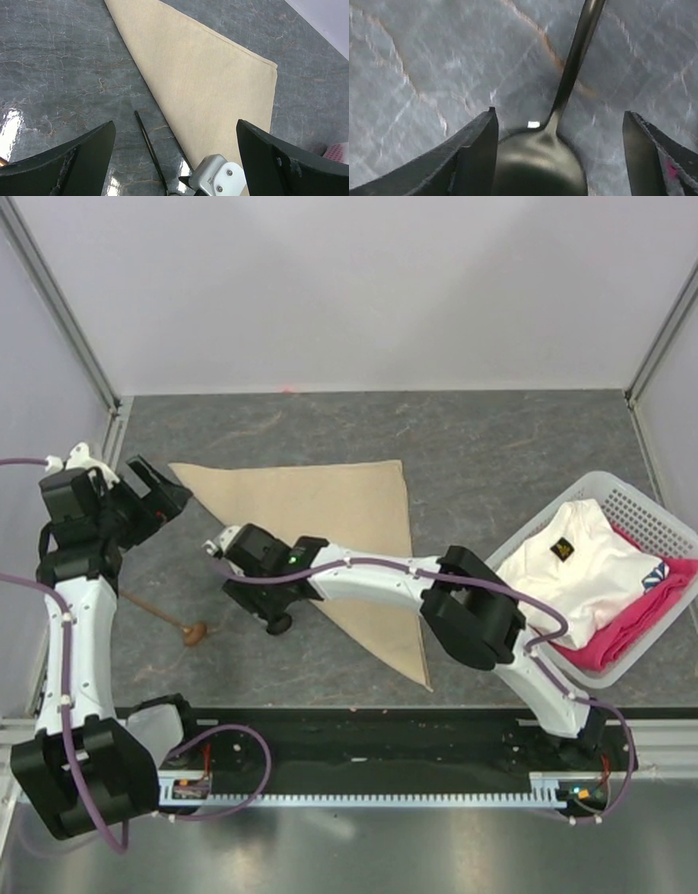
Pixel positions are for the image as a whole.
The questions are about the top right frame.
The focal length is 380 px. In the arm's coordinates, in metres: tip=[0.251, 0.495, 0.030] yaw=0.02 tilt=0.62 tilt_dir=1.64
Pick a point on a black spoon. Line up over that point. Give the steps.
Black spoon: pixel (537, 195)
Where the gripper would land: (561, 110)
Error right in the picture: about -0.009 m
Error up in the picture: about -0.033 m
Picture right, in the arm's axes = (cos(yaw), sin(yaw)) = (cos(0.02), sin(0.02)) = (1.000, 0.020)
Picture up, in the arm's axes = (-sin(yaw), cos(yaw)) = (-0.020, 1.000)
Move = error right * picture right + error up * picture up = -0.009 * (1.000, 0.020) + (-0.033) * (-0.020, 1.000) = (-0.008, -0.033) m
Goal = tip + move = (0.251, 0.495) + (-0.008, -0.033) = (0.243, 0.462) m
Distance to move = sqrt((-0.008)^2 + (-0.033)^2) = 0.034 m
Already lined up (within 0.02 m)? 0.034 >= 0.02, so no
